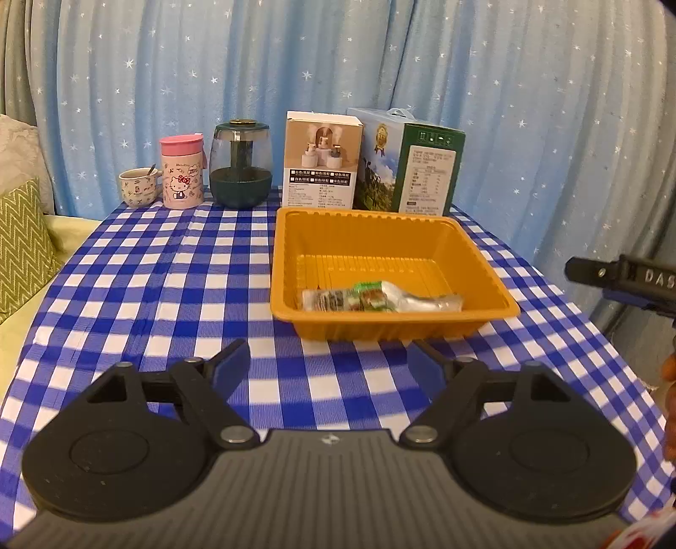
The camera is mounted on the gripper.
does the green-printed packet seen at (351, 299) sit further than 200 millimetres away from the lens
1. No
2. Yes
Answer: 2
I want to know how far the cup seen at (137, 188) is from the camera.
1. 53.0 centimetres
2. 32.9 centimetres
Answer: 1
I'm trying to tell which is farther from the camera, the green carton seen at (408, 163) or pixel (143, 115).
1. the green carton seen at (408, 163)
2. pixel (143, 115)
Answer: 2
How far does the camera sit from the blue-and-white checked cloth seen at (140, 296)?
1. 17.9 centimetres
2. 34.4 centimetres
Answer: 2
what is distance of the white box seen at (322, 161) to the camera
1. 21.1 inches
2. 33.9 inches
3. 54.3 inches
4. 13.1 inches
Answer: 1
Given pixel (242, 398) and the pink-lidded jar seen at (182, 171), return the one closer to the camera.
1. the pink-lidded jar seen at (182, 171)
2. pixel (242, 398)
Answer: 2
